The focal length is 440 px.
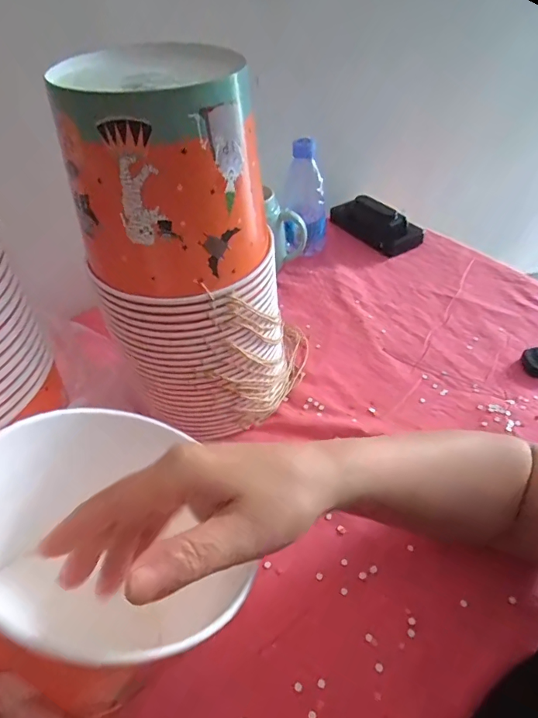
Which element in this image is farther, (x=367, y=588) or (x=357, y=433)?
(x=357, y=433)

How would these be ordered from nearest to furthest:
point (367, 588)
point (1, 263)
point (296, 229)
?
point (1, 263), point (367, 588), point (296, 229)

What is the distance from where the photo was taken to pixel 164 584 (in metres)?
0.174

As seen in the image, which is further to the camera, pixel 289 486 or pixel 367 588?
pixel 367 588

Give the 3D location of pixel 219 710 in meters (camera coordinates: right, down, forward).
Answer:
(-0.033, 0.237, 0.299)

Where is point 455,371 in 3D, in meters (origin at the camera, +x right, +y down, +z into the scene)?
(0.214, 0.014, 0.511)

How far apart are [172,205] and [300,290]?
352 millimetres

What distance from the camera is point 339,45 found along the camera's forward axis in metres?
0.534

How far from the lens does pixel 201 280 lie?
32.6cm

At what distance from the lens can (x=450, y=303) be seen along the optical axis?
1.983 ft

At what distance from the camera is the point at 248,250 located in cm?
34.4

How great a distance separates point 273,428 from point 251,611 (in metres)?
0.168

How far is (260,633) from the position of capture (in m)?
0.330

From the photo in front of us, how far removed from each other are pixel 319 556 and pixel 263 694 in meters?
0.102

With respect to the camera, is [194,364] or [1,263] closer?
[1,263]

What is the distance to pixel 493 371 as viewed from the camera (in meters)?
0.515

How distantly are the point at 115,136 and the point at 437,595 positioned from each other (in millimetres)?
393

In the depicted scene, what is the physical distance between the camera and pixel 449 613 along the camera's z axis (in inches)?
13.15

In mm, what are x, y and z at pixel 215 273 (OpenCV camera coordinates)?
(-39, -63, 327)

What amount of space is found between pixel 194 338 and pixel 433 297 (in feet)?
1.281

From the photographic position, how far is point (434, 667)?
1.021 feet

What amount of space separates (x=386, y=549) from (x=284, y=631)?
4.10 inches

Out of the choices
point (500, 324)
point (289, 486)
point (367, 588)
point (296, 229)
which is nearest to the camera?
point (289, 486)
